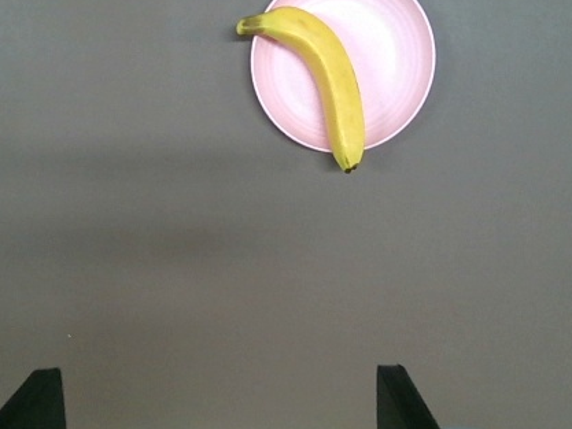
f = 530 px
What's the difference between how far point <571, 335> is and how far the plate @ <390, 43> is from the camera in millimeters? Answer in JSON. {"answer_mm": 99}
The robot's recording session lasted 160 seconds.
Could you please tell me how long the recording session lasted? 160 seconds
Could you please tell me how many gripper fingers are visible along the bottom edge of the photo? Two gripper fingers
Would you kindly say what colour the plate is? The plate is light pink.
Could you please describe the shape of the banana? Long and curved
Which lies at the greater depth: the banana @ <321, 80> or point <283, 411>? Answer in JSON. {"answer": "point <283, 411>"}
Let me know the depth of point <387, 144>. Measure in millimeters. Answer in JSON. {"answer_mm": 609}
